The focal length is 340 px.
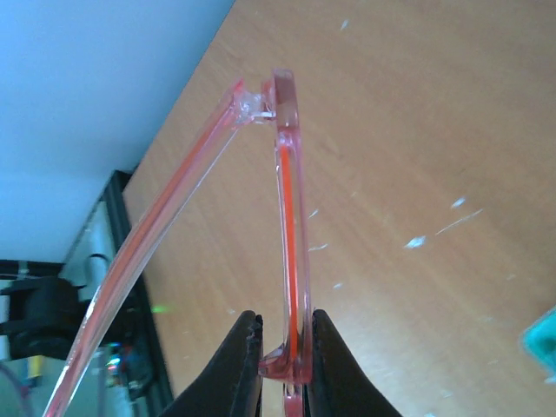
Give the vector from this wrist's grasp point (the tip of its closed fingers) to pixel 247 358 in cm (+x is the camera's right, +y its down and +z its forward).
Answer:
(-0.7, -0.3, -3.0)

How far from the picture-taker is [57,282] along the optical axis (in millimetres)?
408

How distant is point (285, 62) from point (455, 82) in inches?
7.54

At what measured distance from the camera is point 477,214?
21.4 centimetres

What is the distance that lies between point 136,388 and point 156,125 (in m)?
0.438

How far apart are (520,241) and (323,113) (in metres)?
0.192

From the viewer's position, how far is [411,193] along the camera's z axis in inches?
9.70

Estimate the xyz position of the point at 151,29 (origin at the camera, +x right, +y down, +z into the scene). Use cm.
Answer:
(-19.5, -27.5, 52.1)

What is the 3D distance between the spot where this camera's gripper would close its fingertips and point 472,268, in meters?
0.165

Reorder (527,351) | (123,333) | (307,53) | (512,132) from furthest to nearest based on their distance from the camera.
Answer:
(123,333) → (307,53) → (512,132) → (527,351)

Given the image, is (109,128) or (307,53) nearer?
(307,53)

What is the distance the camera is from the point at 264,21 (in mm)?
417

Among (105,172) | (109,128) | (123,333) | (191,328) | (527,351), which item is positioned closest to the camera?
(527,351)

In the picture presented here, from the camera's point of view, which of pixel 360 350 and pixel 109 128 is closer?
pixel 360 350

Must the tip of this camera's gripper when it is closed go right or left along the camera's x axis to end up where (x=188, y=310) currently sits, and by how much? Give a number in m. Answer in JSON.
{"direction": "left", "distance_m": 0.107}

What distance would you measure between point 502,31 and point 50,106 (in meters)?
0.598

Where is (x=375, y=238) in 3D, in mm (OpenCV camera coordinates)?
(75, 24, 259)

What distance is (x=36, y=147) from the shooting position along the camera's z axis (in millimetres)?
567

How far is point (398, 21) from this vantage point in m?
0.283

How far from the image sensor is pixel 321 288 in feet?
0.929

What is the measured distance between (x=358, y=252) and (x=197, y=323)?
220 mm

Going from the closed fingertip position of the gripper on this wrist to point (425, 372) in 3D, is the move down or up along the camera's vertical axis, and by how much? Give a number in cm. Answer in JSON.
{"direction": "down", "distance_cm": 7.4}

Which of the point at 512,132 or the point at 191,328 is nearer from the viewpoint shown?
the point at 512,132

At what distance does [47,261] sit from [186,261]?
1.665ft

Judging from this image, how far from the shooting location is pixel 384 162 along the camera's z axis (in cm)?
26.6

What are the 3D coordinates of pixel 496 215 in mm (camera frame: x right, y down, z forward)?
(134, 5, 206)

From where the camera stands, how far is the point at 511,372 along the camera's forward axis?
186mm
